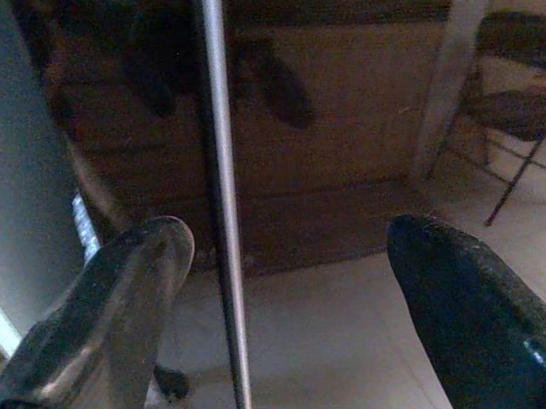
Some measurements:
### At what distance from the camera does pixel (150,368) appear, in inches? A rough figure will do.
3

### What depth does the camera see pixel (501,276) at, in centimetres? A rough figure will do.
7

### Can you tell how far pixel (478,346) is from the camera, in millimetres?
64

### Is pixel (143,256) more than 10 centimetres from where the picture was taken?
No.

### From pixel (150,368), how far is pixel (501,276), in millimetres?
71

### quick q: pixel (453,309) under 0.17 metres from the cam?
Yes.

